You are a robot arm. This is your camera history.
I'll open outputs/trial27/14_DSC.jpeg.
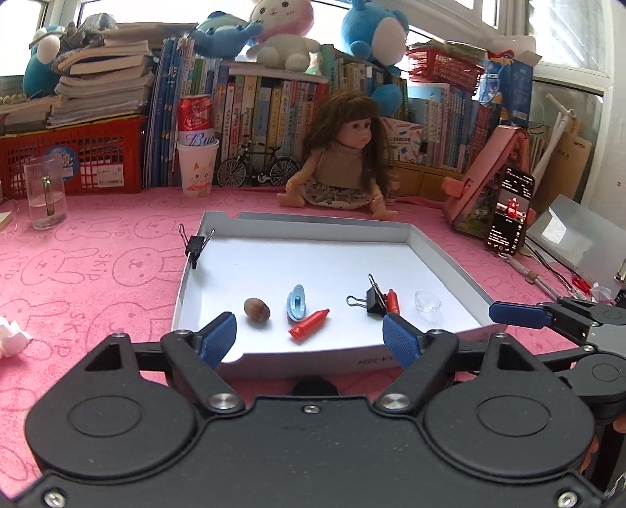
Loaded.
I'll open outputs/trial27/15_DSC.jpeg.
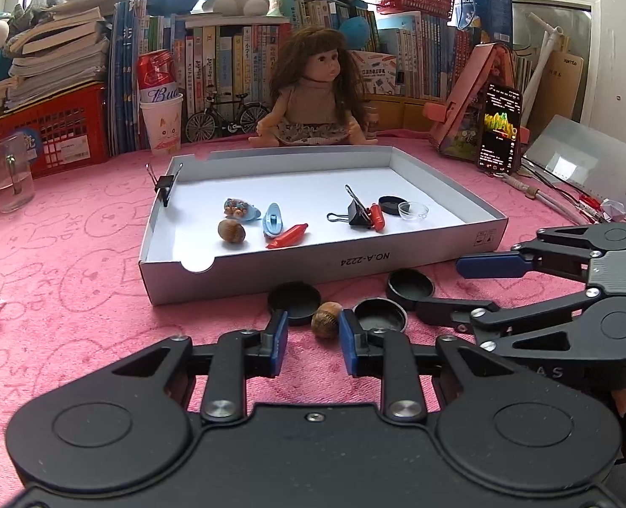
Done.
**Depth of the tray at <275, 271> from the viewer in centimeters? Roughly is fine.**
20 cm

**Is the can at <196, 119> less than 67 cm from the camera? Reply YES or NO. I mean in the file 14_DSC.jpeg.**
YES

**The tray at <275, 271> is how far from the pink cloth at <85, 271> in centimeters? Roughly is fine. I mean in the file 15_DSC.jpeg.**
17 cm

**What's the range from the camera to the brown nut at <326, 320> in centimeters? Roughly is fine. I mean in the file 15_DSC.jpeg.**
18 cm

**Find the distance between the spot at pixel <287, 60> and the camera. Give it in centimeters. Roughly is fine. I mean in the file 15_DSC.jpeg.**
45 cm

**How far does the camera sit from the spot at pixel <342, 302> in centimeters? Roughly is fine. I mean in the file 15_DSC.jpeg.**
21 cm

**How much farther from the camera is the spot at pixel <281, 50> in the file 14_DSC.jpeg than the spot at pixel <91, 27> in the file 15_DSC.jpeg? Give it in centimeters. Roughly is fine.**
21 cm

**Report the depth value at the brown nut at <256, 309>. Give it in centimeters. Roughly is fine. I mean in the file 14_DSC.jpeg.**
24 cm

